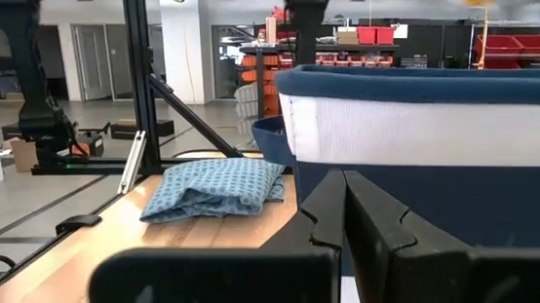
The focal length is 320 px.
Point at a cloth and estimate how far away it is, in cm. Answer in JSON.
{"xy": [210, 187], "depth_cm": 50.9}
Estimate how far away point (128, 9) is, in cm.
66.7
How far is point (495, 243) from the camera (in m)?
0.151
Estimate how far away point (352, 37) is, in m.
2.181
